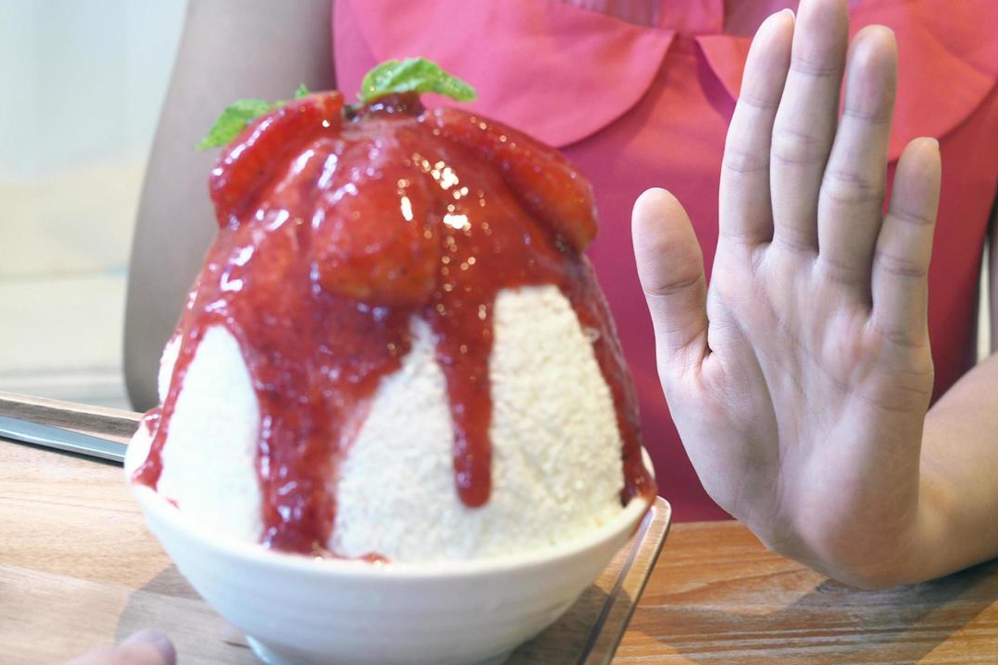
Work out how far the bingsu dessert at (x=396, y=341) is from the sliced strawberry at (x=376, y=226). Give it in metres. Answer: ~0.03 metres
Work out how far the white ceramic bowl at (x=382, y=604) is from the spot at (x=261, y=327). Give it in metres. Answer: ~0.09 metres
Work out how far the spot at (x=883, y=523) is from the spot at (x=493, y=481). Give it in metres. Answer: ~0.21 metres
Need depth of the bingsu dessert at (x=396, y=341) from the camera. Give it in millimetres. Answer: 466 millimetres.
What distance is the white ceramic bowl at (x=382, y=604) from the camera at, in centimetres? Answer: Roughly 46 centimetres from the viewpoint.
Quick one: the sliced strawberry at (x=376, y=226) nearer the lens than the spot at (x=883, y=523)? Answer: Yes
